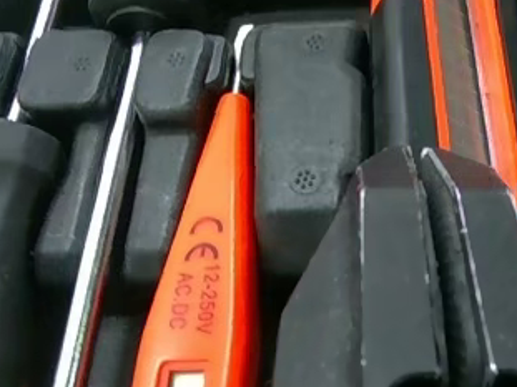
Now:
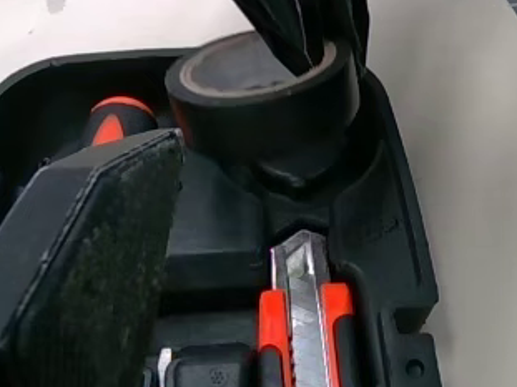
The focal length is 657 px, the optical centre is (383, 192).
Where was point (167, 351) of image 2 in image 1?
[248, 25]
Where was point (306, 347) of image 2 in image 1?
[445, 8]
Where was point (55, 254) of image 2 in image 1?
on the gripper
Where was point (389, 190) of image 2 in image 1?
out of view
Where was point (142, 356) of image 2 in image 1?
on the gripper
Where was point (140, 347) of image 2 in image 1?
on the gripper
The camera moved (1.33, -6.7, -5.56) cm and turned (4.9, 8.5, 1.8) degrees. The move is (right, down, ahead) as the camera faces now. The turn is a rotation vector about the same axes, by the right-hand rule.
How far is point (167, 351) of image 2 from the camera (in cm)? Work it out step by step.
Match in image 1: (248, 25)
Lens distortion: small
Without the rotation = (248, 25) rotated by (-4.9, -8.5, -1.8) degrees = (141, 84)
Parallax in y = 84 - 351 = -267 px
Pixels from centre = 84 - 192 = -108 px
Depth = (focal length * move down - pixels from centre * move ahead) / parallax = (657 * (-6.7) - (-108) * (-5.56)) / (-267) = (-4401.9 - 600.48) / (-267) = -5002.38 / (-267) = 18.7 cm
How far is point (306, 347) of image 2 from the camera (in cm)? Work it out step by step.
Match in image 1: (445, 8)
Lens distortion: small
Without the rotation = (445, 8) rotated by (-4.9, -8.5, -1.8) degrees = (342, 67)
Parallax in y = 67 - 347 = -280 px
Pixels from centre = 67 - 192 = -125 px
Depth = (focal length * move down - pixels from centre * move ahead) / parallax = (657 * (-6.7) - (-125) * (-5.56)) / (-280) = (-4401.9 - 695) / (-280) = -5096.9 / (-280) = 18.2 cm
